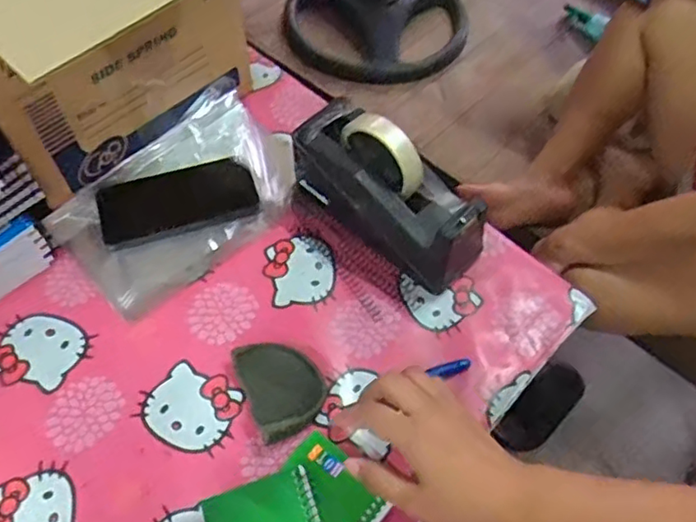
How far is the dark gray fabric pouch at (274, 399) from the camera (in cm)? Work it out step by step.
Edge pixels: (257, 343), (295, 435)
True size ~ 8.8 cm
Size in the image = sqrt((295 - 257)**2 + (435 - 343)**2) = 100 px
Focal length ~ 610 px
Distance from the camera = focal length * true size / size in the image = 610 * 8.8 / 100 = 53.7 cm
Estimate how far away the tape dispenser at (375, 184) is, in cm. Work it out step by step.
Edge pixels: (306, 120), (471, 266)
True size ~ 22.0 cm
Size in the image = sqrt((471 - 306)**2 + (266 - 120)**2) = 220 px
Distance from the camera = focal length * true size / size in the image = 610 * 22.0 / 220 = 61.0 cm
